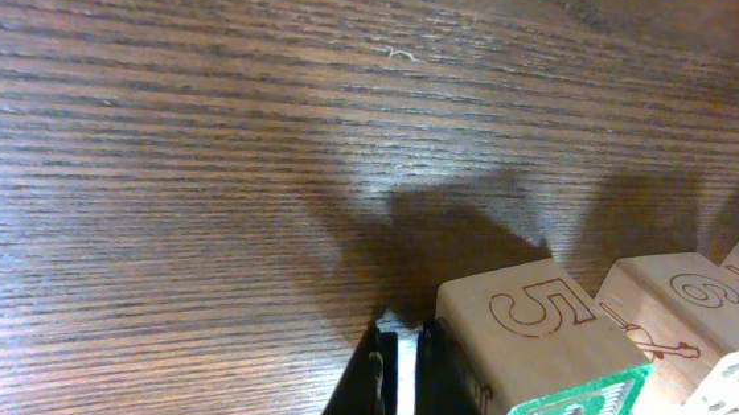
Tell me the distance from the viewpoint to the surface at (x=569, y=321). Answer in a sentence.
I'd estimate 0.085 m.
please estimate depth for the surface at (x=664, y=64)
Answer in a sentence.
The surface at (x=664, y=64) sits about 0.080 m away.
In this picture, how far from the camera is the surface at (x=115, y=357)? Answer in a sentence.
I'd estimate 0.083 m.
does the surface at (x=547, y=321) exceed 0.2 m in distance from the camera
no
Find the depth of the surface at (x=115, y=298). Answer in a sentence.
The depth is 0.076 m.
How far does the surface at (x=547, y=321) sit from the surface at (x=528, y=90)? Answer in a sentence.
That's roughly 0.046 m.
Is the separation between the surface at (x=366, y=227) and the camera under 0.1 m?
yes
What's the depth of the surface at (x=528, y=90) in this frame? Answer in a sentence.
I'd say 0.076 m.
